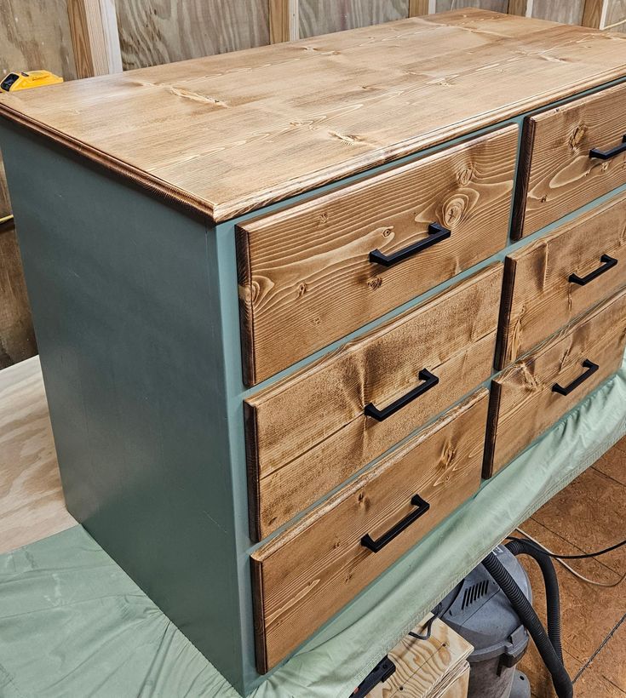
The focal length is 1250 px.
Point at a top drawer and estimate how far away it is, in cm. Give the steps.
Pixel: (357, 223)
Edges: (242, 323), (513, 164)
Size in pixels = √((513 − 242)² + (323 − 164)²) = 314 px
True size ≈ 41.3 cm
Depth = focal length × true size ÷ size in pixels = 1250 × 41.3 ÷ 314 = 164.4 cm
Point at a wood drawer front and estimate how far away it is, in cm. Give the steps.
Pixel: (356, 514)
Edges: (256, 632), (486, 412)
Size in pixels = √((486 − 256)² + (632 − 412)²) = 318 px
True size ≈ 48.0 cm
Depth = focal length × true size ÷ size in pixels = 1250 × 48.0 ÷ 318 = 188.7 cm
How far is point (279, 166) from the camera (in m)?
1.571
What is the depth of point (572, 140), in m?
1.950
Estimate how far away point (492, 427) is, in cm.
213.2
